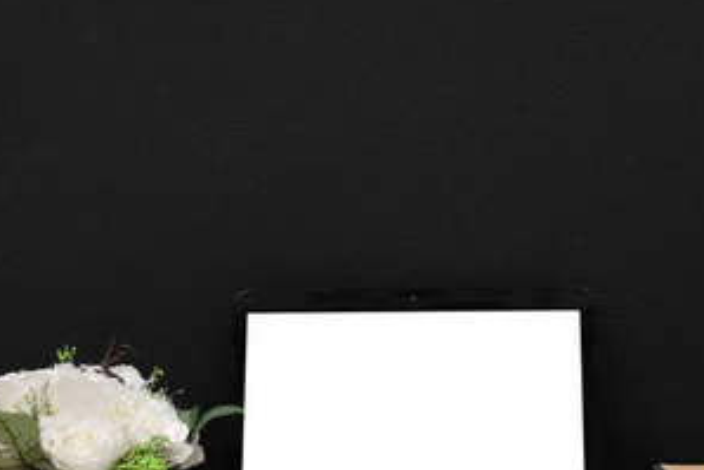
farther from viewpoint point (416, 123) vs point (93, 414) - Point (416, 123)
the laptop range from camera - 1.39 m
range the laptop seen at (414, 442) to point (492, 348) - 0.11 m
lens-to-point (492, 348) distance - 1.41 m
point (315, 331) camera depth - 1.41 m
